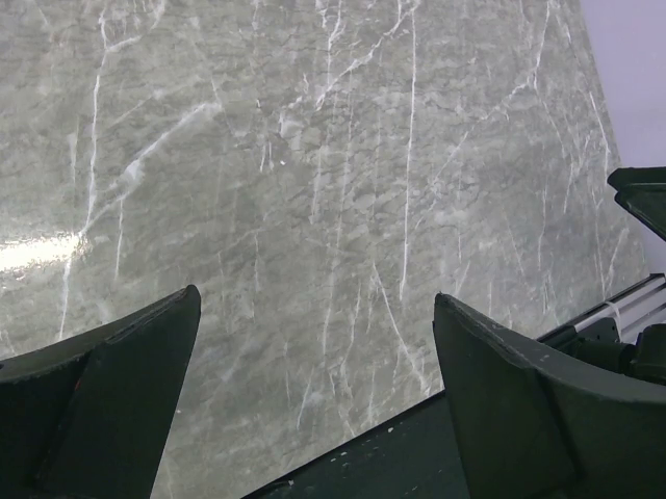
I'd like the distance from the camera to the spot at pixel [20, 307]. In cm, please. 26.0 cm.
Give me the range from the camera to the spot at pixel [535, 472]. In cm, please. 7.5 cm.
Is the spot at pixel [393, 250] nearer to the point the photo was taken from than the spot at pixel [46, 121]? Reply YES or NO. NO.
Tell me the distance from the viewpoint to the spot at pixel [45, 108]. In cm, please. 27.9 cm.
Is the camera more than 10 cm away from the spot at pixel [40, 244]? Reply YES or NO. YES.
